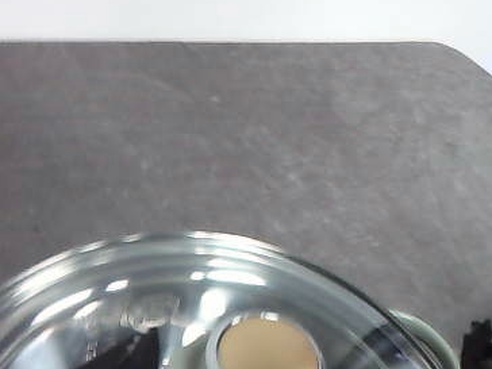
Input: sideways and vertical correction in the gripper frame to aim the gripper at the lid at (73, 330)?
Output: left by 11.6 cm; down by 8.3 cm
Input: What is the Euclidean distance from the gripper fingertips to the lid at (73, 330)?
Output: 20.5 cm
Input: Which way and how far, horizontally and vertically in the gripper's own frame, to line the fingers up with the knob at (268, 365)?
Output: left by 1.6 cm; down by 5.6 cm
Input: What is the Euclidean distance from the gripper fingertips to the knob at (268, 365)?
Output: 9.6 cm
